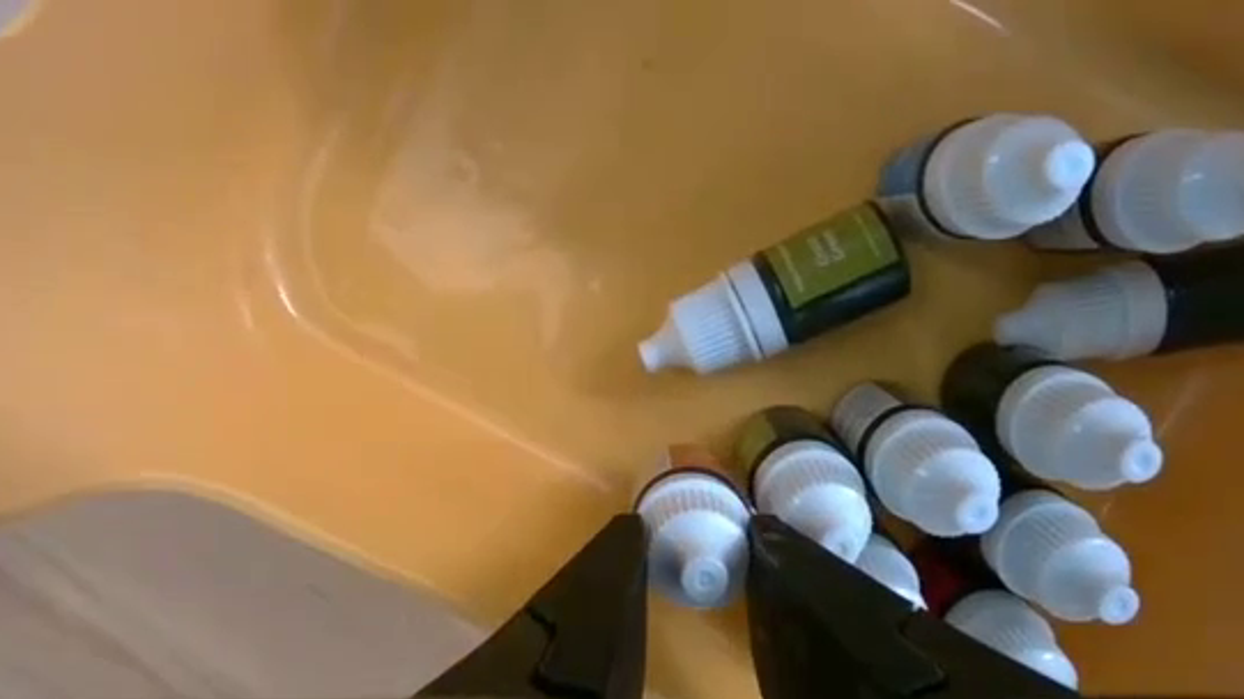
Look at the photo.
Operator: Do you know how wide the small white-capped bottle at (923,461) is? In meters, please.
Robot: 0.017 meters.
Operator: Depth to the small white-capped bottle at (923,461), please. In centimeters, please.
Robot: 11.4 centimeters.
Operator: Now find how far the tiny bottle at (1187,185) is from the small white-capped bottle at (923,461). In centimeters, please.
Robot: 5.2 centimeters.
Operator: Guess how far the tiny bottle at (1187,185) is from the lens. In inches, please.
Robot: 4.0 inches.
